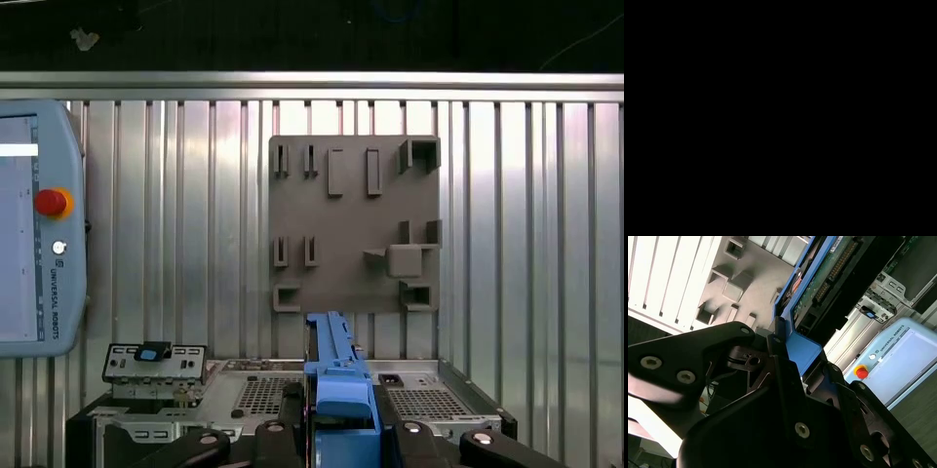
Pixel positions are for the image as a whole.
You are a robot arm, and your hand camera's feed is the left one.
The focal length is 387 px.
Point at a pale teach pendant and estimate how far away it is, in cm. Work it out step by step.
Pixel: (34, 235)
Opposite edges: (44, 100), (44, 356)
Span in pixels = 356 - 100 = 256 px
Real span: about 29.2 cm
Distance = focal length * real span / span in pixels = 387 * 29.2 / 256 = 44.1 cm
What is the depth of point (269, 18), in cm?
132.0
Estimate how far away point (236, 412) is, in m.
0.318
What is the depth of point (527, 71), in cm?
132.0
